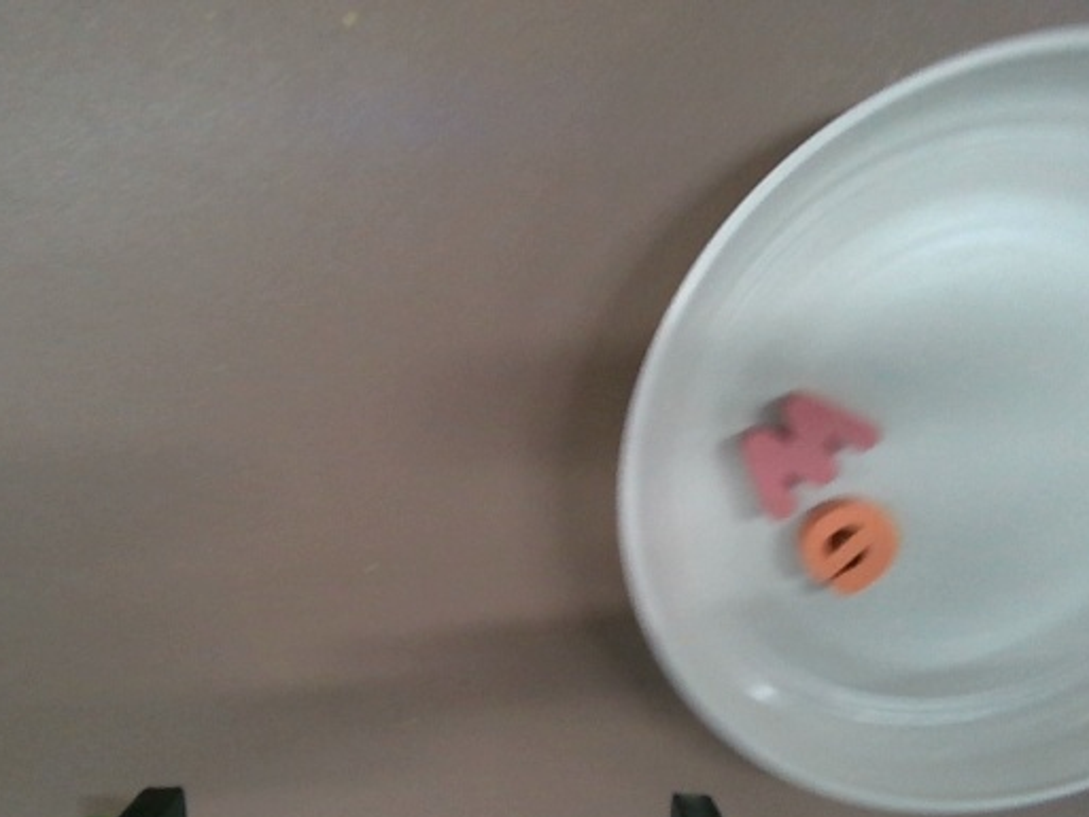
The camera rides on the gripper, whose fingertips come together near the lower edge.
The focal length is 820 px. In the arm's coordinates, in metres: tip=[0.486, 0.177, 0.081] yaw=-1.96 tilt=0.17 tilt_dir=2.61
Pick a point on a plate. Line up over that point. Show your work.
Plate: at (1036, 319)
Spot straight below the gripper: (457, 630)
Gap right in the picture ≈ 0.153 m
Gap up in the picture ≈ 0.091 m
Picture right, in the arm's axes = (cos(yaw), sin(yaw)) = (cos(-1.96), sin(-1.96)) = (-0.379, -0.925)
Picture up, in the arm's axes = (-sin(yaw), cos(yaw)) = (0.925, -0.379)
Move = gap right · picture right + gap up · picture up = 0.153 · (-0.379, -0.925) + 0.091 · (0.925, -0.379) = (0.026, -0.176) m
New position = tip + move = (0.486, 0.177) + (0.026, -0.176) = (0.512, 0.001) m
Distance to move = √(0.026² + (-0.176)²) = 0.178 m
Lined up before moving (within 0.02 m)? 0.178 ≥ 0.02, so no
